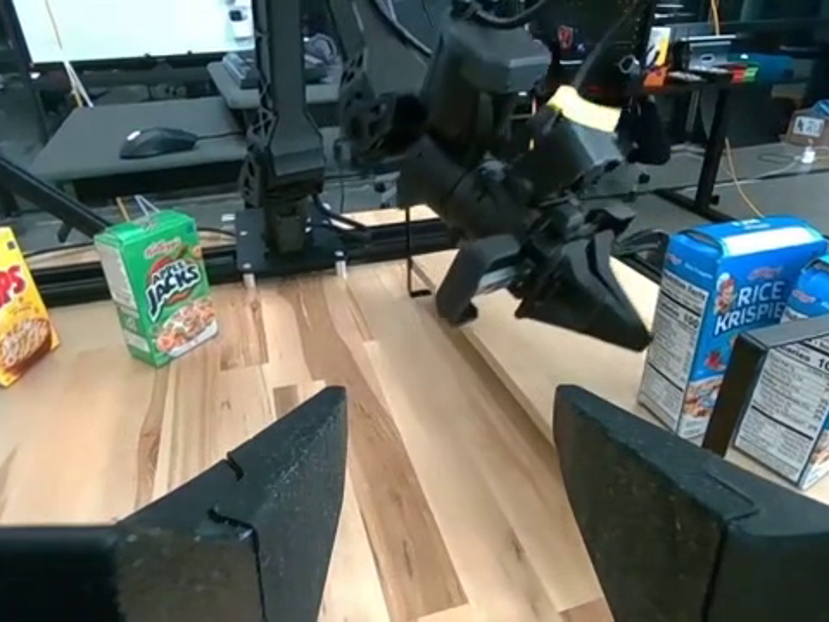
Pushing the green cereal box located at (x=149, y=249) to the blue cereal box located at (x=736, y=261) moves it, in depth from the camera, closer
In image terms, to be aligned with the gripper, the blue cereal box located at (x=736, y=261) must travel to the left.
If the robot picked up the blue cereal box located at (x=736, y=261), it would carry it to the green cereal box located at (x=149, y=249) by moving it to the left in the frame.
